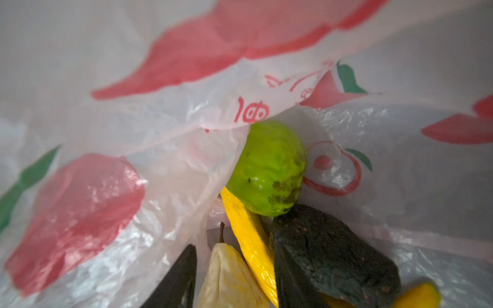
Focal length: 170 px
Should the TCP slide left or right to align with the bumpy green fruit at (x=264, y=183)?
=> right
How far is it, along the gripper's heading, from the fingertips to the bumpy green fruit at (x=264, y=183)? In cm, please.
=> 4
